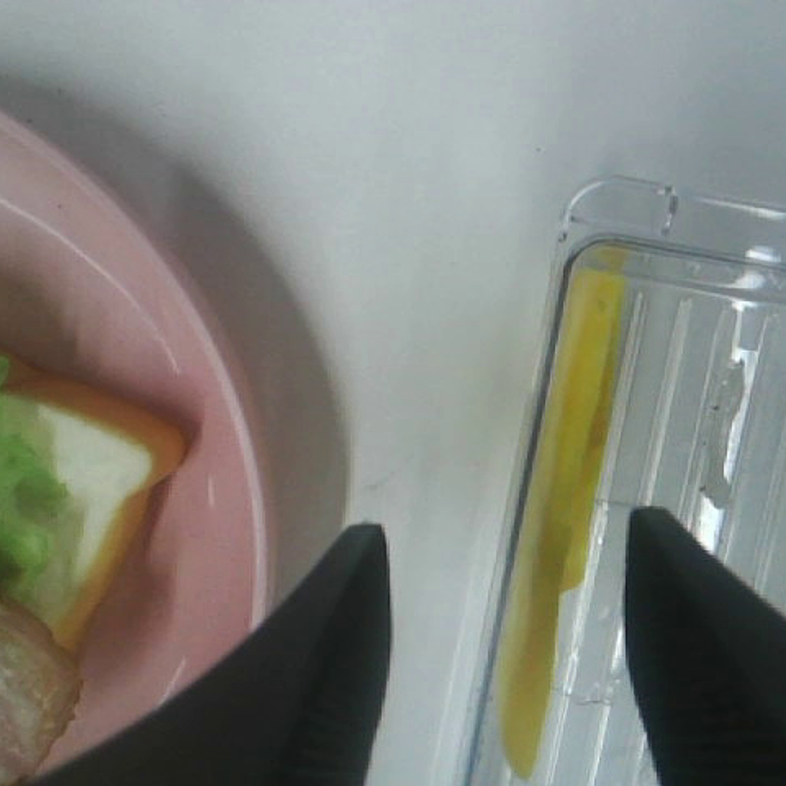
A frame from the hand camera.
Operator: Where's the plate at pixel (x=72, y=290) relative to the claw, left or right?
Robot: In this image, the plate sits on the gripper's left.
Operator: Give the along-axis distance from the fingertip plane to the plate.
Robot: Depth-wise, along the approach, the plate lies in front of the fingers by 88 millimeters.
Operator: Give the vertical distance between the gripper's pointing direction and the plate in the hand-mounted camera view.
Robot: Seen from the wrist camera, the plate sits off the gripper axis vertically, at 19 millimeters up.
